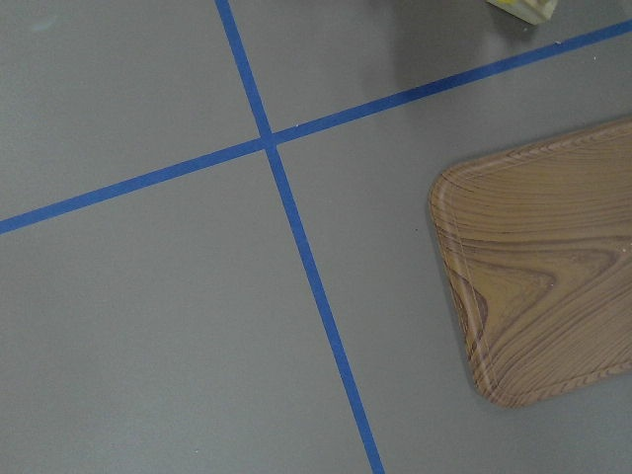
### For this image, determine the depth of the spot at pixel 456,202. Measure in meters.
Roughly 0.391 m

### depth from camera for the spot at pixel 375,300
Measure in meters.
Roughly 0.403 m

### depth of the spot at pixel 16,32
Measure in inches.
Roughly 14.6 in

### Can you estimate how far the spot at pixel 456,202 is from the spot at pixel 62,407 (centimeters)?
Roughly 37.9 cm

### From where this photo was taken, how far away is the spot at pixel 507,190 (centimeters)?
Roughly 39.3 cm

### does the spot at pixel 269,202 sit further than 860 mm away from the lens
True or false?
False

